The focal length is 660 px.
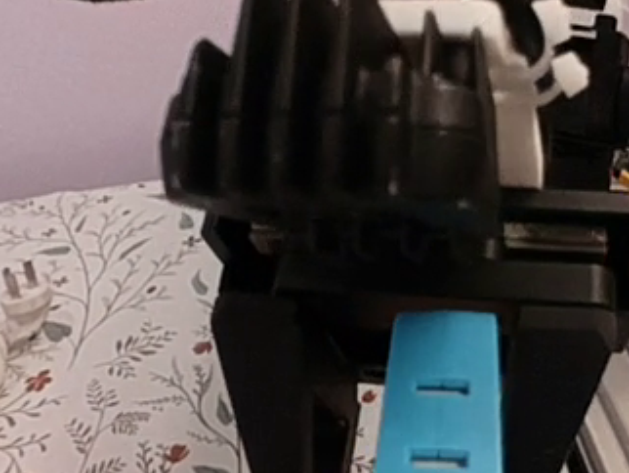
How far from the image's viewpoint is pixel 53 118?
640 millimetres

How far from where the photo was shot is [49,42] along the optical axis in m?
0.601

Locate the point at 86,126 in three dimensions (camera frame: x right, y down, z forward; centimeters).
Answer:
(-23.1, -11.1, 64.4)

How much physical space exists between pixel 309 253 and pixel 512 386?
49 mm

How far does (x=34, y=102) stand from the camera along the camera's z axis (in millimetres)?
631

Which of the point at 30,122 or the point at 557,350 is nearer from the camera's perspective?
the point at 557,350

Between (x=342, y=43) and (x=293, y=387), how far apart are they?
80mm

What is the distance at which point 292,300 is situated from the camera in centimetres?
13.5

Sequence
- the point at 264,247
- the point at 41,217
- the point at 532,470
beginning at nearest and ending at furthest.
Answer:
the point at 532,470 < the point at 264,247 < the point at 41,217

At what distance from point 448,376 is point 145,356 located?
32.3 cm

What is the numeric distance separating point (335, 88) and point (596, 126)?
0.332 metres

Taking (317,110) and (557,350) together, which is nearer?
(317,110)

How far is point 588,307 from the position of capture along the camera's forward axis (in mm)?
118

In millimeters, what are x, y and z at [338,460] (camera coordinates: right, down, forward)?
(5, 56, 160)

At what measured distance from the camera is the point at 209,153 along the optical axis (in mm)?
72

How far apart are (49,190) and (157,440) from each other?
436 millimetres

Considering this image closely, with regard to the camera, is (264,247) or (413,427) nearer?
(413,427)

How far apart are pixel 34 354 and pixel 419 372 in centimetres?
36.6

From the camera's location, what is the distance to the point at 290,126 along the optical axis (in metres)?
0.069

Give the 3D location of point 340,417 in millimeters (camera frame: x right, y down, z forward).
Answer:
(6, 44, 160)

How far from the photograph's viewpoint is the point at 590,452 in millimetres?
283

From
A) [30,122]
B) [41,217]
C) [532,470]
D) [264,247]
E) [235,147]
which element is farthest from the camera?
[30,122]

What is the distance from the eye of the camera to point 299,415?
0.430ft
